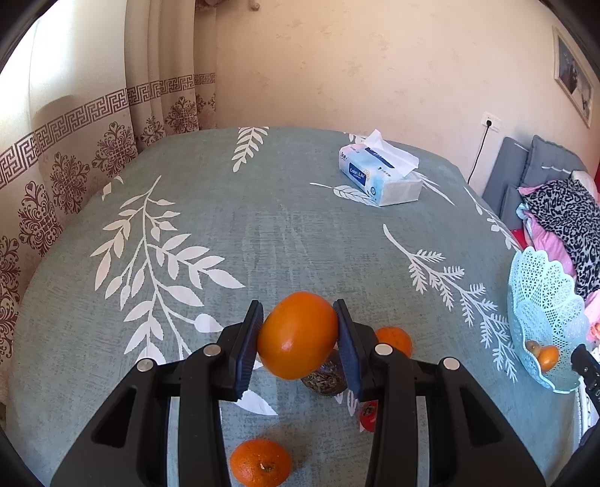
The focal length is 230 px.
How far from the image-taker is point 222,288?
0.21 metres

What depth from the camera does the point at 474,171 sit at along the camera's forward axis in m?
1.10

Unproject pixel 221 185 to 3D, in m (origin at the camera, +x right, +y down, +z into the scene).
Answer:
(-0.115, -0.094, 0.329)

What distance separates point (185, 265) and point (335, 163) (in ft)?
1.03

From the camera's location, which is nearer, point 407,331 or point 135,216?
point 407,331

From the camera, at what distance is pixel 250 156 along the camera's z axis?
395mm

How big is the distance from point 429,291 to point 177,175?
1.344 ft

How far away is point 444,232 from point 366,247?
0.481ft

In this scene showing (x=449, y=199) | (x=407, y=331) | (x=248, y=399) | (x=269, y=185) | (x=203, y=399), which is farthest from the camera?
(x=449, y=199)

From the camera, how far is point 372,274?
0.776 ft

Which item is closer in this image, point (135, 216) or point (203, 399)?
point (203, 399)

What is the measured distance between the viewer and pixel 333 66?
30.78 inches

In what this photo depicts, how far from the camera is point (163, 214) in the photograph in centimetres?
27.4

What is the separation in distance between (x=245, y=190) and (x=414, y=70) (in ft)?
3.56

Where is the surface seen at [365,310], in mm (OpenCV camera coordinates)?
(63, 60, 206)

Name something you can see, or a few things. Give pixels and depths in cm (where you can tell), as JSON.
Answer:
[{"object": "grey-green leaf-print tablecloth", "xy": [262, 232], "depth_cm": 26.6}, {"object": "red fruit", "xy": [368, 416], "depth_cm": 12.2}, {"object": "dark fruit", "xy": [324, 380], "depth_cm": 13.6}, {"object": "tissue box", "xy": [379, 175], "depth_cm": 30.2}, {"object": "basket", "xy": [543, 314]}, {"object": "orange fruit", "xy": [297, 334], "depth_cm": 9.1}]

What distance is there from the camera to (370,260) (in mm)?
250

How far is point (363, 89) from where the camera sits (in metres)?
0.85
